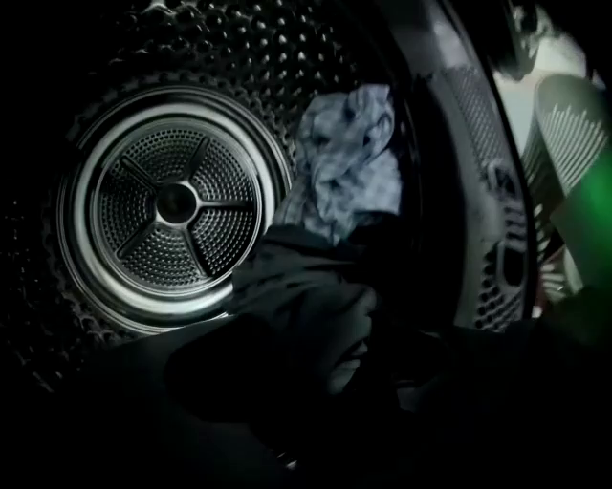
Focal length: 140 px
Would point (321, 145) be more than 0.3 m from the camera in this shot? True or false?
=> False.
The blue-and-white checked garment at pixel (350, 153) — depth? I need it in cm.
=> Around 16.6 cm.
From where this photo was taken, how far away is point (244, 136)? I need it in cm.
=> Around 29.7 cm.
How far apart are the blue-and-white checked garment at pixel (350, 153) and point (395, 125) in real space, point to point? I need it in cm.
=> Around 7.8 cm.
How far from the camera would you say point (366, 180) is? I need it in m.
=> Around 0.167 m.
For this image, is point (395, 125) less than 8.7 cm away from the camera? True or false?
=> False.
